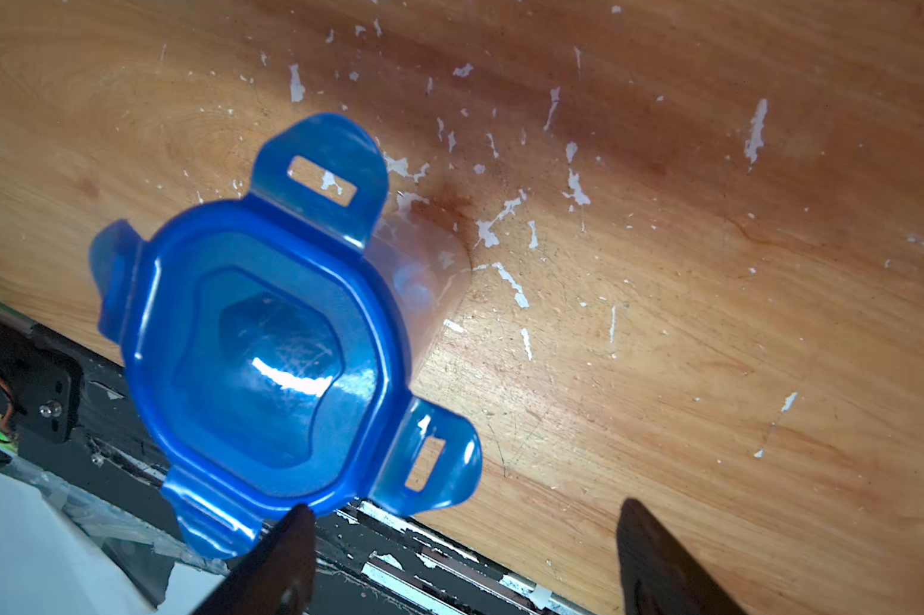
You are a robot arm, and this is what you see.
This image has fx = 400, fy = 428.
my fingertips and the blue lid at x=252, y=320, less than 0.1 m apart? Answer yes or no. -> Yes
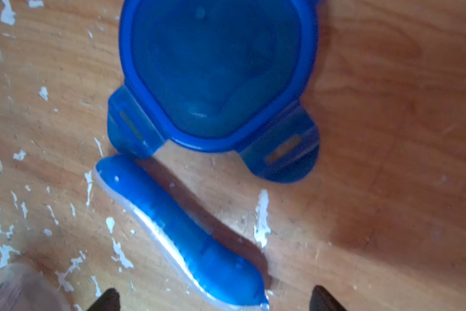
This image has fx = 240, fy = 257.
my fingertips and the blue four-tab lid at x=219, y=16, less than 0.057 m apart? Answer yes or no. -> No
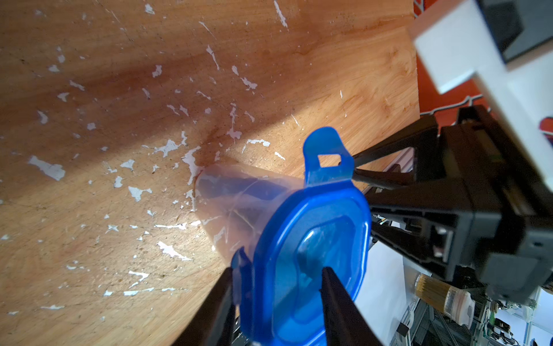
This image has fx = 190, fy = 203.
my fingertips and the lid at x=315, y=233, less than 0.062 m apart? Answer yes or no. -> Yes
